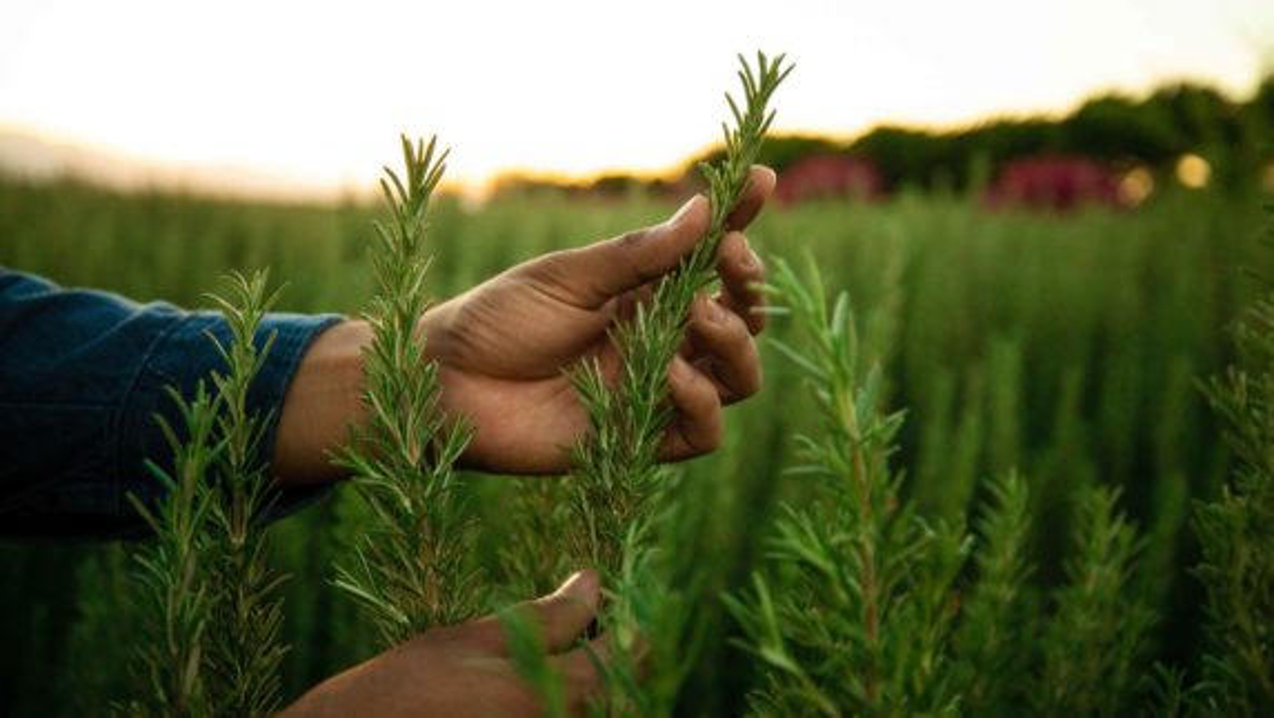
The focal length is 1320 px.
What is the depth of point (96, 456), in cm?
65.0
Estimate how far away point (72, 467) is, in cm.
65.5
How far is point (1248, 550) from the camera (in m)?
0.451
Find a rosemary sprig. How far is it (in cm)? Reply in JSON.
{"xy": [652, 352], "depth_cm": 46.6}
